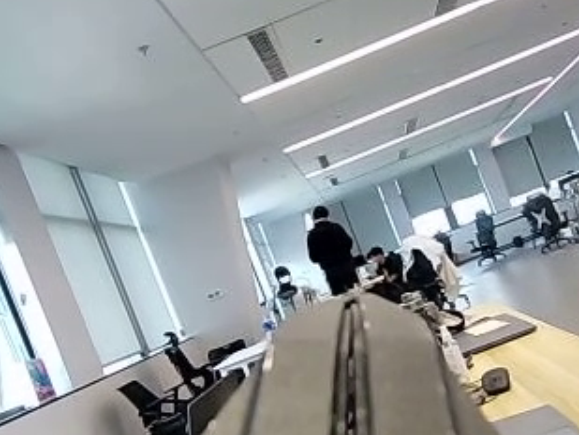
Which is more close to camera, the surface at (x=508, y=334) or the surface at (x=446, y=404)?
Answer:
The surface at (x=446, y=404)
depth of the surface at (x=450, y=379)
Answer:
7.0 cm
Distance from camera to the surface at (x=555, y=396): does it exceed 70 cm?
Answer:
Yep
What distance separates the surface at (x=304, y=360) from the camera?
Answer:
7.4 cm
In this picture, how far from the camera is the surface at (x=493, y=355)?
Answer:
136.0 cm
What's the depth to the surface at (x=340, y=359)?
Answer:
7.5 cm
